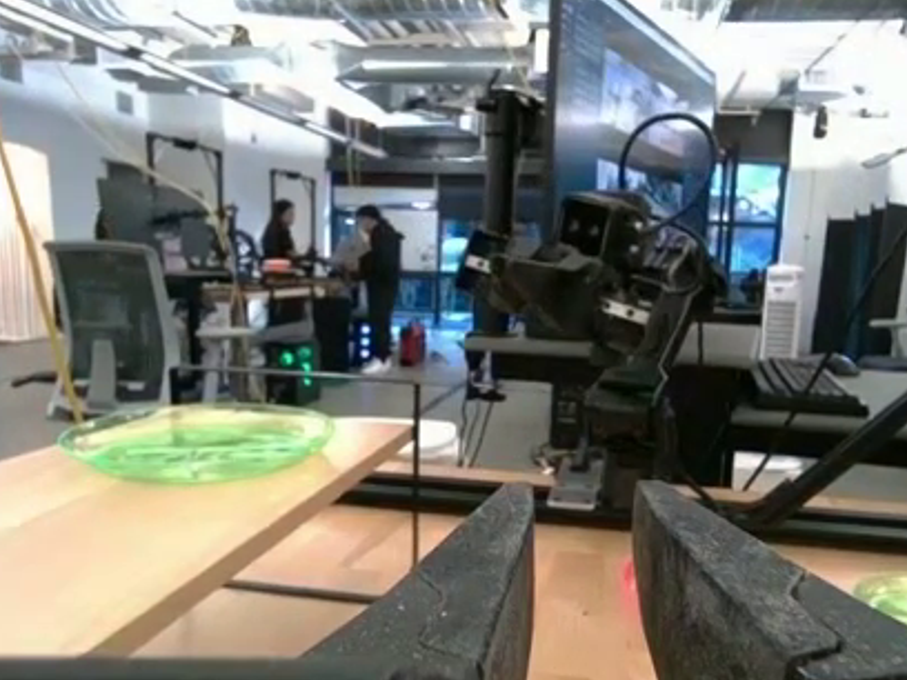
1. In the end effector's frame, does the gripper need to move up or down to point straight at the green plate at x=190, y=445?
Down.
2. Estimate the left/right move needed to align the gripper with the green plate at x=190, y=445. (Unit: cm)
22 cm to the left.
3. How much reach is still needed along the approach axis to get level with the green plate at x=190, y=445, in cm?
Roughly 31 cm.
